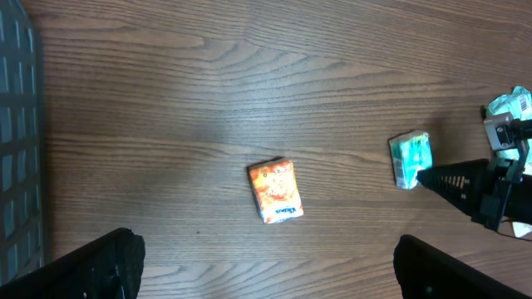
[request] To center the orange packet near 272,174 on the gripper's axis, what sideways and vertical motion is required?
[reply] right 6 mm / down 97 mm
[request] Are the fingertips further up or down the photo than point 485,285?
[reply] up
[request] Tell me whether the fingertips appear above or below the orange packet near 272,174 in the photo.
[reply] below
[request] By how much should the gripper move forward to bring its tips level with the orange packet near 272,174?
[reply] 208 mm
